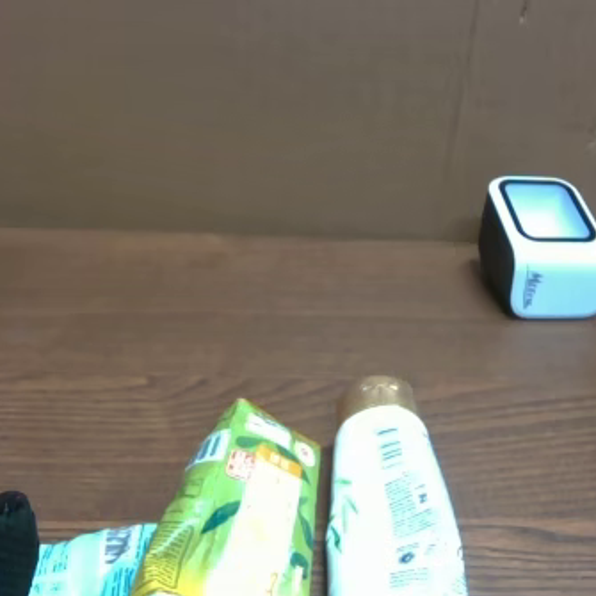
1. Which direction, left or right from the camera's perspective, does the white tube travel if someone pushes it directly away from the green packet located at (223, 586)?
Right.
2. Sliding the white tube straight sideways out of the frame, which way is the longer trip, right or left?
Left.
